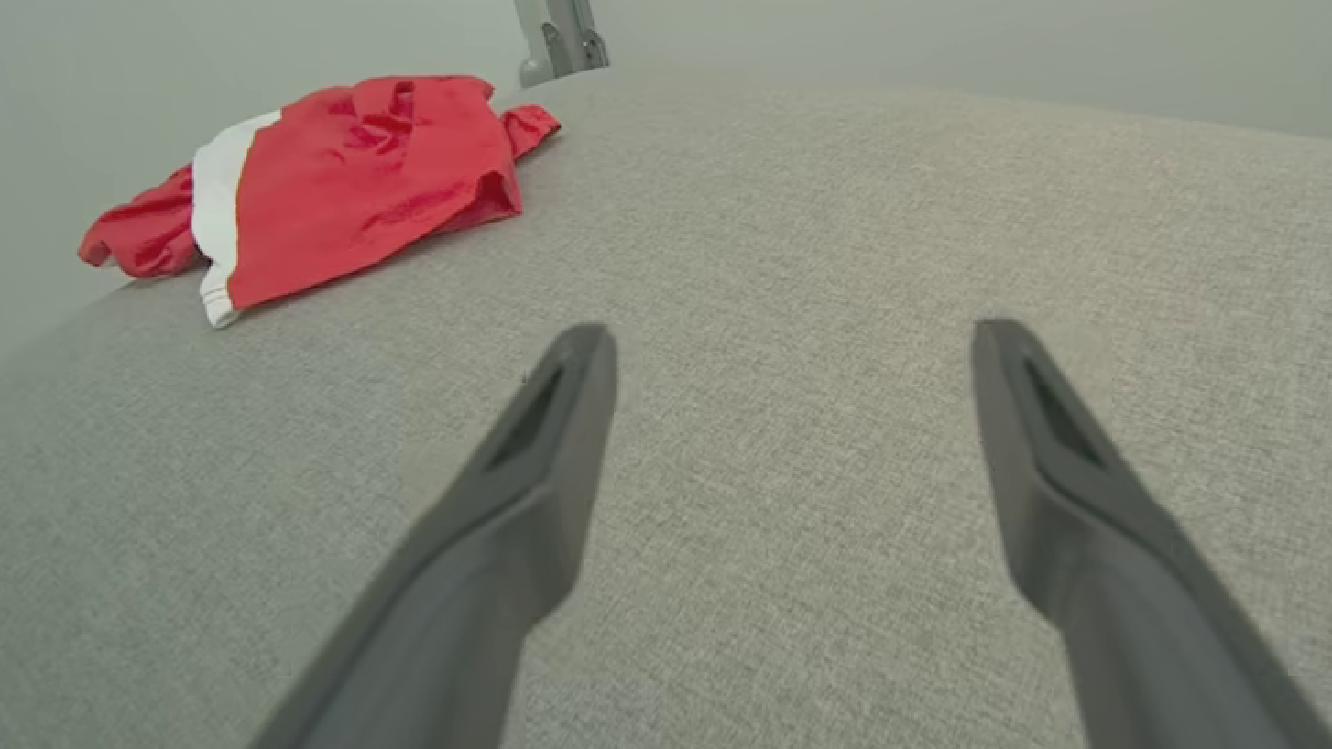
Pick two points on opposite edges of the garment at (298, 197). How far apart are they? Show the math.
Actual size ~ 22.4 cm
Endpoints: (119, 265), (537, 107)
Size in pixels = sqrt((537 - 119)**2 + (265 - 107)**2) = 447 px
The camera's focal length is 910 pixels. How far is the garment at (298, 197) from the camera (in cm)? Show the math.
Depth = focal length * actual size / size in pixels = 910 * 22.4 / 447 = 45.6 cm
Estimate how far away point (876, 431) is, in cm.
27.1
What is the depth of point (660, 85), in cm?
58.1
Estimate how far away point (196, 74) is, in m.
0.781
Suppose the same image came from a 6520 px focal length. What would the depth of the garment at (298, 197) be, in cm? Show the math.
Depth = focal length * actual size / size in pixels = 6520 * 22.4 / 447 = 326.7 cm
